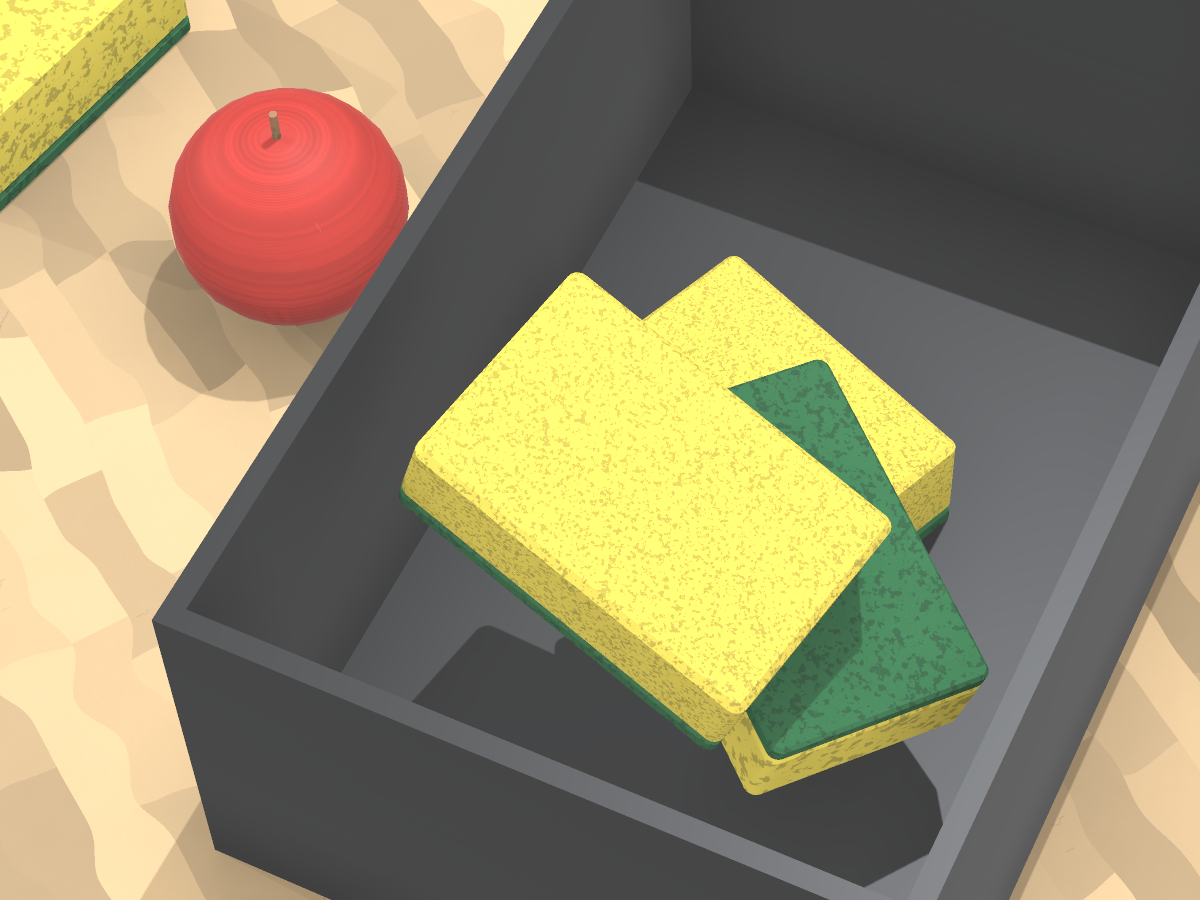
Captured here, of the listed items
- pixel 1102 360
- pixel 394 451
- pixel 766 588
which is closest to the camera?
pixel 766 588

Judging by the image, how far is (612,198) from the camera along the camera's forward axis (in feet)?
3.331

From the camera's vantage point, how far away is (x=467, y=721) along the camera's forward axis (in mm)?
927

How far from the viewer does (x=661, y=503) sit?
2.734ft

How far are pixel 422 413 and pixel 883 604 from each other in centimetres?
14.2

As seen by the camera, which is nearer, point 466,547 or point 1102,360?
point 466,547

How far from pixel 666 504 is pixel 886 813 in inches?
5.02

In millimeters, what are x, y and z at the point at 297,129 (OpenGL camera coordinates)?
(-87, 92, -968)

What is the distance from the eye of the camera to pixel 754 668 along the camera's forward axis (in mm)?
822

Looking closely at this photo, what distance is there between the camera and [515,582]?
0.847 meters

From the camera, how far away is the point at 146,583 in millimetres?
959

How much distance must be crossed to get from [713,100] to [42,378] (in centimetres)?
22.5

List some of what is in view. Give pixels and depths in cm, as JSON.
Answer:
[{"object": "sponge", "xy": [641, 509], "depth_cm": 83.2}]

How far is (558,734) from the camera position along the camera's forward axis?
3.031ft

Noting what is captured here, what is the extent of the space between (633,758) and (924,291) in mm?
180

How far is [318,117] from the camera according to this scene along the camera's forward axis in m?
0.972

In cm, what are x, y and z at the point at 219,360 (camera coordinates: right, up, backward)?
(-11.3, 2.7, -100.2)

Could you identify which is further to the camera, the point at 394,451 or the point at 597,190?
the point at 597,190
